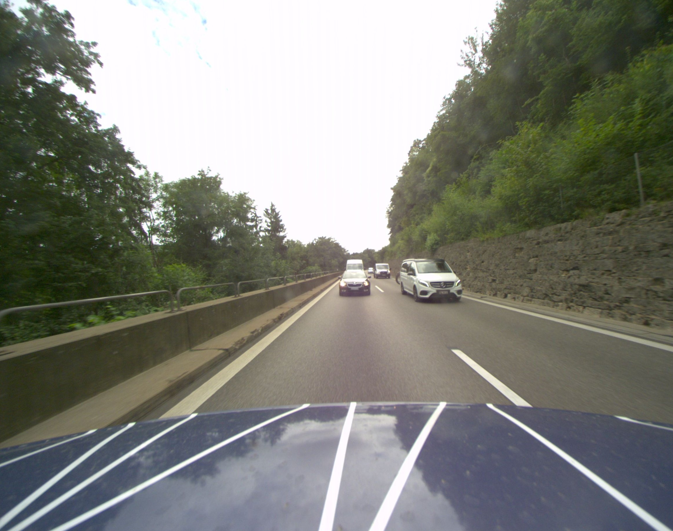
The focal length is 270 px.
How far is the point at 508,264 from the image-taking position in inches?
436

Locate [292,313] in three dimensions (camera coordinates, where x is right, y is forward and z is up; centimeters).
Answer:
(-155, 972, -175)

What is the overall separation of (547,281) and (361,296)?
352 inches

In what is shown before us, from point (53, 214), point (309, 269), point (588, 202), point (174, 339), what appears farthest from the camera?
point (309, 269)

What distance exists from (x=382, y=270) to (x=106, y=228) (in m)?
32.9

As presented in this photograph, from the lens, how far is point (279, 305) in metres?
10.5

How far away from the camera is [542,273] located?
8825mm

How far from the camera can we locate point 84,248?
9024 millimetres

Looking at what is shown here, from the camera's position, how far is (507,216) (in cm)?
1236

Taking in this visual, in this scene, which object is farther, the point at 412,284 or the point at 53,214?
the point at 412,284

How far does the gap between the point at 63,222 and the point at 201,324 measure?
8.18 m

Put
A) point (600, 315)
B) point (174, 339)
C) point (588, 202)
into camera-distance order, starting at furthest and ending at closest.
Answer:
point (588, 202), point (600, 315), point (174, 339)

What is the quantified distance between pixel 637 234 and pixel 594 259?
3.73 ft

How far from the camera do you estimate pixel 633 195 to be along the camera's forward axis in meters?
6.74

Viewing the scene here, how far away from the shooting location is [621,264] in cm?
613

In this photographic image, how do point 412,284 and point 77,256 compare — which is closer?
point 77,256

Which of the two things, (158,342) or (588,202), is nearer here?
(158,342)

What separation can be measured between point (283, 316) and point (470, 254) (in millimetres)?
11880

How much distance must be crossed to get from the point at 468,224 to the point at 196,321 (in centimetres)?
1675

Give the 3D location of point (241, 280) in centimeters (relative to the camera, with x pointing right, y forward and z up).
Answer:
(-825, 2400, -140)

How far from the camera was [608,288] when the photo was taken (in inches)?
247

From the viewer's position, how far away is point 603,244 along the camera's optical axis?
678 cm

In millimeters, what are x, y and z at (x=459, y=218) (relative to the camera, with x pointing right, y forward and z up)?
(8574, 17913, 3254)
